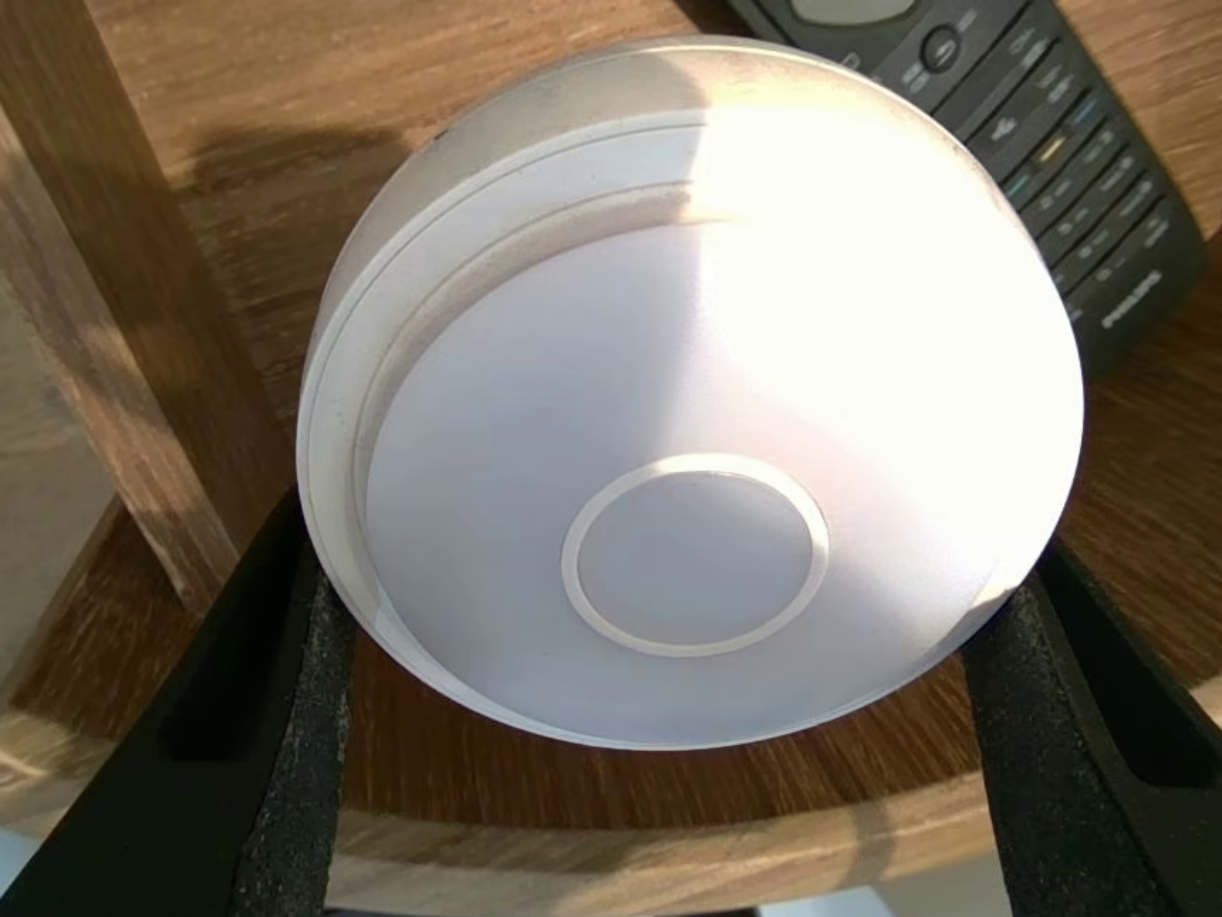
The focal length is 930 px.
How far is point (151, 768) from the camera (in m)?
0.077
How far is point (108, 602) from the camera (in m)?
0.157
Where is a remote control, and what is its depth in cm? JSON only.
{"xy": [1073, 184], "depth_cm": 20.4}
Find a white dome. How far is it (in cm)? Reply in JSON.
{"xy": [698, 425], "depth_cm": 8.3}
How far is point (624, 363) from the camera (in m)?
0.079
